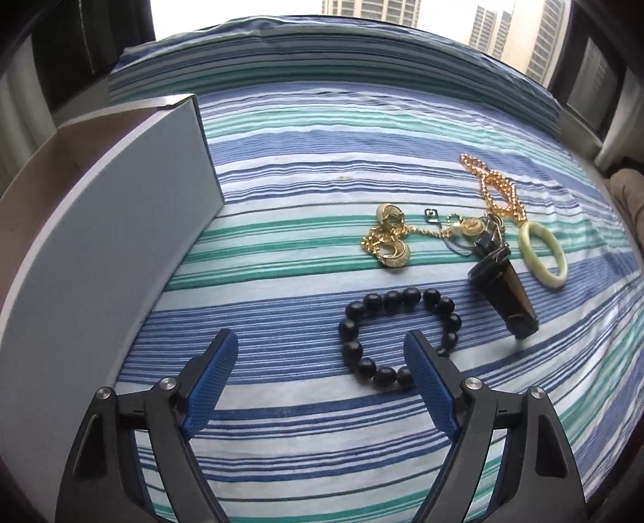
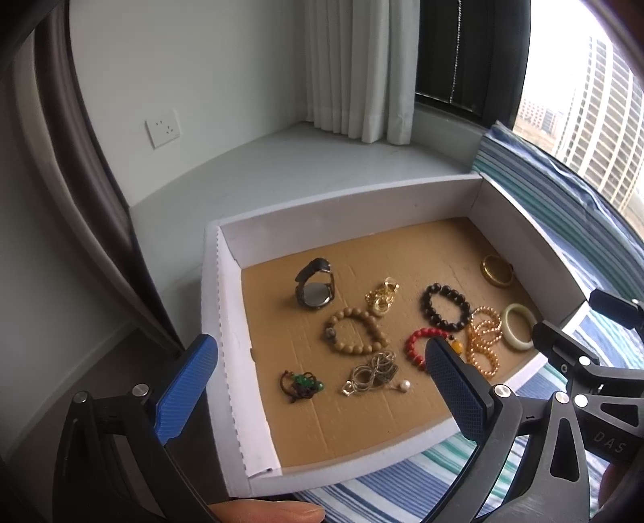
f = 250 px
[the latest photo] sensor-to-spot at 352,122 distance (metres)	0.64
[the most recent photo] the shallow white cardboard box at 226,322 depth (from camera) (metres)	0.23
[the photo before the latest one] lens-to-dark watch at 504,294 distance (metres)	0.13
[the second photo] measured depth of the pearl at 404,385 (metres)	0.25
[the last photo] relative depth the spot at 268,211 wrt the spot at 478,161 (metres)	-0.21
